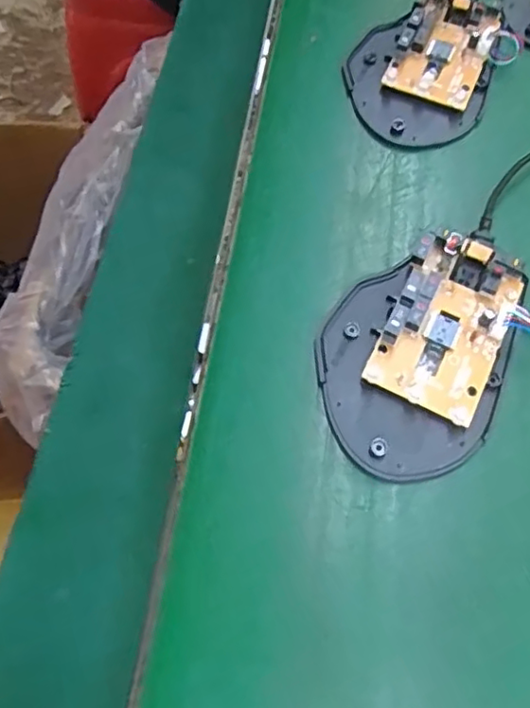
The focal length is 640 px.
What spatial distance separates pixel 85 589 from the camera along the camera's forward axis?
0.231 metres

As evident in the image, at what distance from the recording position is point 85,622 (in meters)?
0.229

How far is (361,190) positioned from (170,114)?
0.098 m

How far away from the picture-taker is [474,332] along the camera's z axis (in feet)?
0.836

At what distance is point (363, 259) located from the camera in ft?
0.911

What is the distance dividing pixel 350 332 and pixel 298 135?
106mm

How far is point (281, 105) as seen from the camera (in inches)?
12.32

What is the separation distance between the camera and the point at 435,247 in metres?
0.267

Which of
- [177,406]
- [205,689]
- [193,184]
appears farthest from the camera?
[193,184]

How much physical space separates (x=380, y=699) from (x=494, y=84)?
276 mm

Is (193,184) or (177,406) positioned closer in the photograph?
(177,406)

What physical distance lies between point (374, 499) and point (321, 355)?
58 millimetres

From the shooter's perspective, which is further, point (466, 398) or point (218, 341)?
point (218, 341)

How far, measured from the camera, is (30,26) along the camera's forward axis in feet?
4.560

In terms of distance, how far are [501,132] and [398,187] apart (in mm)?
62

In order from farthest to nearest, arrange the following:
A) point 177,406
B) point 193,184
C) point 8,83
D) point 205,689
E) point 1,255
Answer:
1. point 8,83
2. point 1,255
3. point 193,184
4. point 177,406
5. point 205,689

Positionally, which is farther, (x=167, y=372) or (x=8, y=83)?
(x=8, y=83)

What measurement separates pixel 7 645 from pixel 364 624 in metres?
0.117

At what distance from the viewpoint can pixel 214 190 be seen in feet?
0.954

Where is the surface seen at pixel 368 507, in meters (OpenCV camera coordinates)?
(0.038, 0.055, 0.241)

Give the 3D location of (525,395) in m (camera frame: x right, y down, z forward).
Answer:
(0.103, 0.016, 0.253)

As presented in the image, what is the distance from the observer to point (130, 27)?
796 mm

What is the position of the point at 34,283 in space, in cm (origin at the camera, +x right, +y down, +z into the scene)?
(-18.1, -5.7, 51.3)
